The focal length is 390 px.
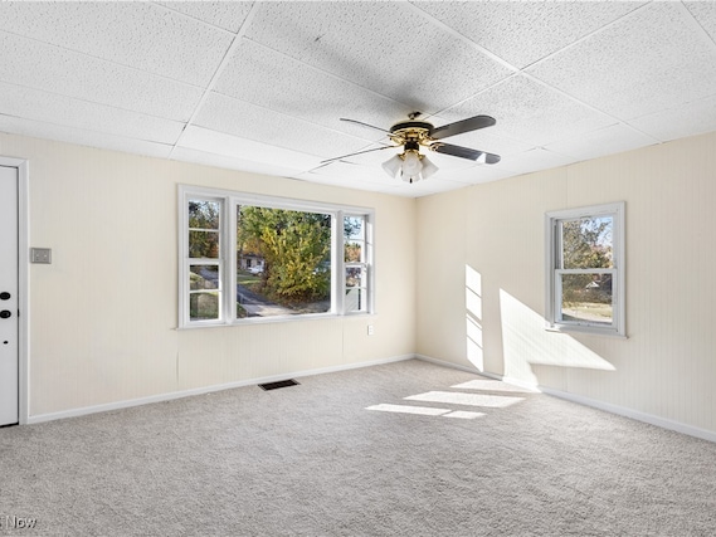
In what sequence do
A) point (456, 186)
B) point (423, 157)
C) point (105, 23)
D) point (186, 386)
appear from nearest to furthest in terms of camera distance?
point (105, 23) → point (423, 157) → point (186, 386) → point (456, 186)

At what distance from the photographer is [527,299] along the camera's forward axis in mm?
4377

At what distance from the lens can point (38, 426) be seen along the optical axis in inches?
132

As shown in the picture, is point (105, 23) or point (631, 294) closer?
point (105, 23)

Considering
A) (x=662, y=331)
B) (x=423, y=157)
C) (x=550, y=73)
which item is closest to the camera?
(x=550, y=73)

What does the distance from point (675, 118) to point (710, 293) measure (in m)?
1.40

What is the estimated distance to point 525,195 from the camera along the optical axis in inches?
173

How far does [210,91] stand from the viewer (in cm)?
252

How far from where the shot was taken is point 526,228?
439 cm

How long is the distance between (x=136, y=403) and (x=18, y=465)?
1.18 metres

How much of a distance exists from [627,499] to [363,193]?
422 centimetres

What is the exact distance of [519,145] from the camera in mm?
3435

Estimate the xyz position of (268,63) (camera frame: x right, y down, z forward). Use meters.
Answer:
(-0.49, -1.13, 2.18)

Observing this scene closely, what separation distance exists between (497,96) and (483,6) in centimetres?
91

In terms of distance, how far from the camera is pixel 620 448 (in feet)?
9.48

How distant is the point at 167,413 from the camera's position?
367cm

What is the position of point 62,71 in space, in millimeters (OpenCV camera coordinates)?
(-1680, -1124, 2281)

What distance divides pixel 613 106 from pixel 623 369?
2.36 m

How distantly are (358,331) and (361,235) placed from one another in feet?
4.36

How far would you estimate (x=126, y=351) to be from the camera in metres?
3.84

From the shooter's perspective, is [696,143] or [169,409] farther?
[169,409]

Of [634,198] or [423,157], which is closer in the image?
[423,157]

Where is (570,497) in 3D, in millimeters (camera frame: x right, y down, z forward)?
(1251, 1345, 2270)
